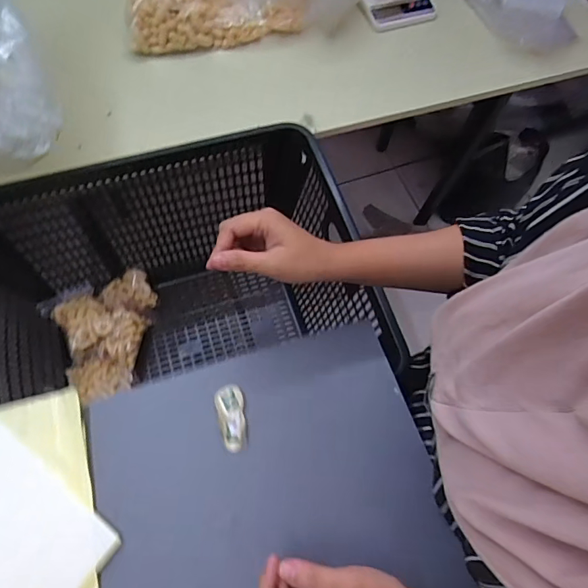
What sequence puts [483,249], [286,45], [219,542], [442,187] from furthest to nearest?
[442,187]
[286,45]
[483,249]
[219,542]

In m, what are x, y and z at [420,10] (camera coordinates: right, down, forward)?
(0.240, -0.540, 0.830)

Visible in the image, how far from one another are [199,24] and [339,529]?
79.2 cm

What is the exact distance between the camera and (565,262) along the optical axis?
0.24 meters

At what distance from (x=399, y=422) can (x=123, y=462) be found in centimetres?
25.1

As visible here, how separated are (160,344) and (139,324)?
0.06 m

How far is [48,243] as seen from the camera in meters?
0.72

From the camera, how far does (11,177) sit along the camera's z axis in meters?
0.64

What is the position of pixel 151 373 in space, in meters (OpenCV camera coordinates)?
(-0.269, 0.149, 0.828)

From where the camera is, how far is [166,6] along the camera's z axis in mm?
725

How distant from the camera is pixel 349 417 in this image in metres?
0.42

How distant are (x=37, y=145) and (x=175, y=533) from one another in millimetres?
460

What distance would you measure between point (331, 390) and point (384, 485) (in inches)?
3.69

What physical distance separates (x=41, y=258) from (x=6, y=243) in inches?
2.59

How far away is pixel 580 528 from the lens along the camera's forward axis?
7.89 inches

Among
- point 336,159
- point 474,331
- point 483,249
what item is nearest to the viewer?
point 474,331

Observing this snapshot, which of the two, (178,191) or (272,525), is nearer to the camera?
(272,525)

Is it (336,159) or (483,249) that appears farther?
(336,159)

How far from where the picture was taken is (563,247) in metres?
0.26

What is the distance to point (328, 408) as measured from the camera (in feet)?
1.39

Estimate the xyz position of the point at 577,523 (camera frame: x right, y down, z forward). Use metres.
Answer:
(0.127, 0.103, 0.203)

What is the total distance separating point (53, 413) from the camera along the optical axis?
0.40 meters
